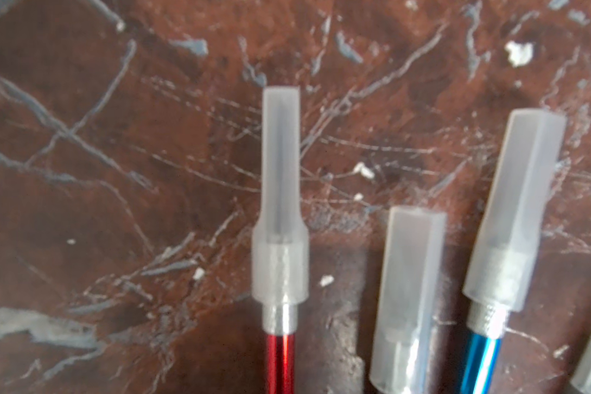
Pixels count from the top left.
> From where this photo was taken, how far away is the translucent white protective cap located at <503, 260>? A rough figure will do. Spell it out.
Three inches.
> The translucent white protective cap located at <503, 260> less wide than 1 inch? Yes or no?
Yes.
